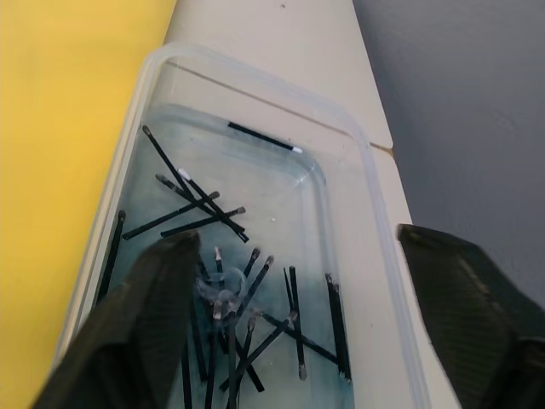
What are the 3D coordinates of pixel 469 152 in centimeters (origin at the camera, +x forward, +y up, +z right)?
(36.5, 5.7, 21.8)

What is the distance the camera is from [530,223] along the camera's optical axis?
0.340 metres

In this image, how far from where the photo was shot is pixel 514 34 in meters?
0.338

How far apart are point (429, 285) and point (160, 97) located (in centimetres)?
18.8

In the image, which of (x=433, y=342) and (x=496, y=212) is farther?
(x=496, y=212)

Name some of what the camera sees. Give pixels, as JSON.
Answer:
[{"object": "tub", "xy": [341, 145]}]

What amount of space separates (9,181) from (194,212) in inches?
3.25

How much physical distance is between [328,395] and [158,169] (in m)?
0.149

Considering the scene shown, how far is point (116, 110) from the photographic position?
0.597ft

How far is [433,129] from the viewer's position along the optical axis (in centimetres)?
39.8

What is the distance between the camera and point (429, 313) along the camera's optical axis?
0.083 meters

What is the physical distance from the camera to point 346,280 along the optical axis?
8.31 inches

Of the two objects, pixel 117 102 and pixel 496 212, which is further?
pixel 496 212

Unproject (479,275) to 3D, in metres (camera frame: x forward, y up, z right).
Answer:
(0.068, -0.015, 0.043)

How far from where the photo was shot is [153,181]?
6.84 inches

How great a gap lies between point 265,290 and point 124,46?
176mm

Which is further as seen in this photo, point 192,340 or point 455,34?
point 455,34

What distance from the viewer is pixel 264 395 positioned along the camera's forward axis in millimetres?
153
